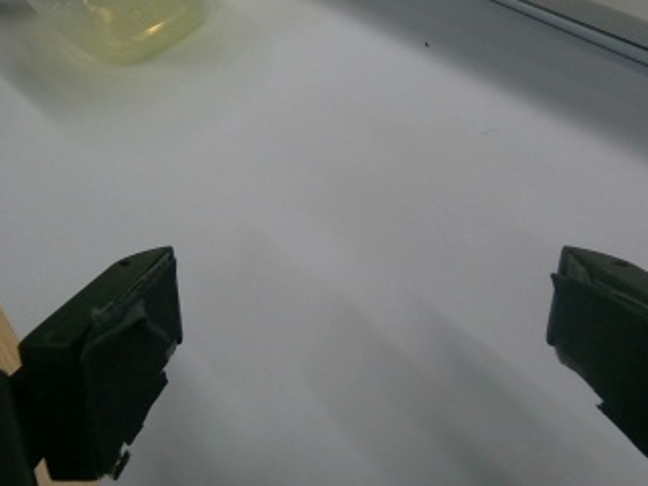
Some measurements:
camera to the point at (489, 318) distance pls
[A] 133 mm
[B] 70 mm
A
whether the point at (51, 391) is farther from the viewer than the point at (399, 462)
[A] Yes
[B] No
B
Is the point at (499, 45) or the point at (381, 395) the nearer one?
[A] the point at (499, 45)
[B] the point at (381, 395)
B
